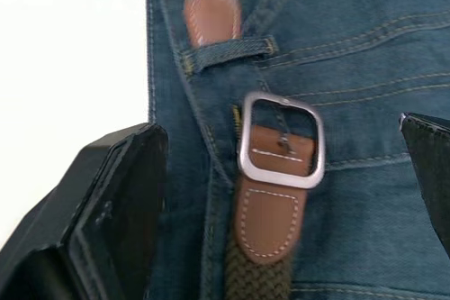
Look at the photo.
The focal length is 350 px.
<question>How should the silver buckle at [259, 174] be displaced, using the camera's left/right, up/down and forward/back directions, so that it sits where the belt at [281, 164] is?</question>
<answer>right by 0.8 centimetres, up by 0.3 centimetres, forward by 0.4 centimetres</answer>
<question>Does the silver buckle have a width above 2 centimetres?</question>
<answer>yep</answer>
